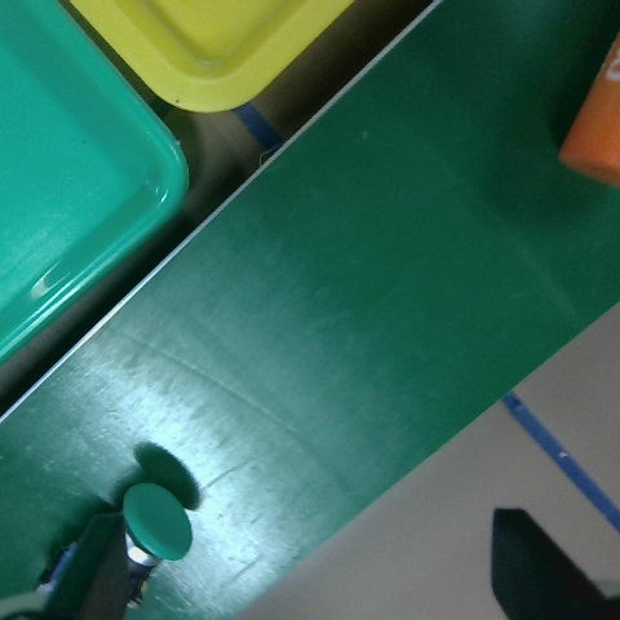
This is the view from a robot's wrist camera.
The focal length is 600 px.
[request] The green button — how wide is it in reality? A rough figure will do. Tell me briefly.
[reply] The green button is approximately 3 cm in width.
